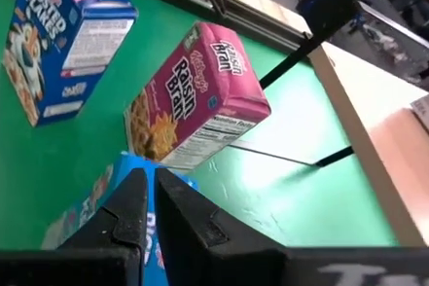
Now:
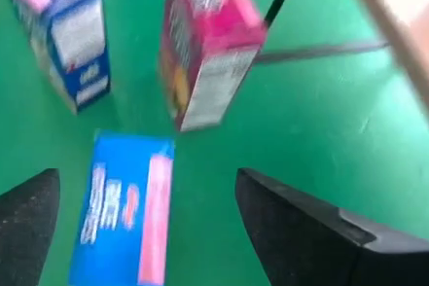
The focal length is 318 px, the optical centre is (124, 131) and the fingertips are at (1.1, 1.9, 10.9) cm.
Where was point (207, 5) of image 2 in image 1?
[232, 66]
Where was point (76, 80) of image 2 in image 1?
[60, 89]
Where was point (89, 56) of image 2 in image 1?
[87, 72]
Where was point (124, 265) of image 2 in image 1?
out of view
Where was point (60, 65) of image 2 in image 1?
[61, 64]
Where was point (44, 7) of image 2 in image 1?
out of view
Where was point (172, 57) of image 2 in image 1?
[159, 107]
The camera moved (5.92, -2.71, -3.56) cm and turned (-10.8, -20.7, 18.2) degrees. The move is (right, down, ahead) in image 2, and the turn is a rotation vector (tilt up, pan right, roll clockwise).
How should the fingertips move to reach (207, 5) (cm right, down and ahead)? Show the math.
In image 1: (232, 66)
Lens distortion: small
Without the rotation = (232, 66) rotated by (10.8, 20.7, -18.2) degrees = (352, -84)
Parallax in x = 352 - 207 = 145 px
Pixels from centre = 352 - 124 = 228 px
Depth = (focal length * move right - pixels from centre * move ahead) / parallax = (318 * 5.92 - 228 * (-3.56)) / 145 = (1882.56 - (-811.68)) / 145 = 2694.24 / 145 = 18.6 cm
Right of the camera = (x - centre x) * depth / focal length = (207 - 124) * 18.6 / 318 = 4.9 cm
Down from the camera = (y - centre y) * depth / focal length = (5 - 131) * 18.6 / 318 = -7.4 cm
Offset = (right, down, depth) - fingertips = (4.9, -7.4, 18.6) - (1.1, 1.9, 10.9) = (3.8, -9.3, 7.7) cm
Between the fingers? no
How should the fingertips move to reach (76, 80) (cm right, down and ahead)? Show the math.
In image 1: (60, 89)
Lens distortion: small
Without the rotation = (60, 89) rotated by (10.8, 20.7, -18.2) degrees = (154, 32)
Parallax in x = 154 - 76 = 78 px
Pixels from centre = 154 - 124 = 30 px
Depth = (focal length * move right - pixels from centre * move ahead) / parallax = (318 * 5.92 - 30 * (-3.56)) / 78 = (1882.56 - (-106.8)) / 78 = 1989.36 / 78 = 25.5 cm
Right of the camera = (x - centre x) * depth / focal length = (76 - 124) * 25.5 / 318 = -3.8 cm
Down from the camera = (y - centre y) * depth / focal length = (80 - 131) * 25.5 / 318 = -4.1 cm
Offset = (right, down, depth) - fingertips = (-3.8, -4.1, 25.5) - (1.1, 1.9, 10.9) = (-4.9, -6.0, 14.6) cm
Between the fingers? no
